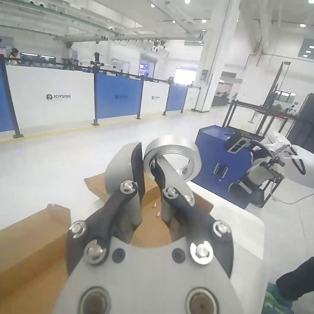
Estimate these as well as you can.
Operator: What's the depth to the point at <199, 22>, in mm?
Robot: 5476 mm.
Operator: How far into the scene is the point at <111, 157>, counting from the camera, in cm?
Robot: 231.4 cm.
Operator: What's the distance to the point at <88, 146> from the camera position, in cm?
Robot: 250.9 cm.
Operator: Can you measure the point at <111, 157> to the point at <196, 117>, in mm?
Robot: 4500 mm.
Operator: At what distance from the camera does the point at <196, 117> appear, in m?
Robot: 5.832 m.
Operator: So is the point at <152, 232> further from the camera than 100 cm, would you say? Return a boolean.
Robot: False
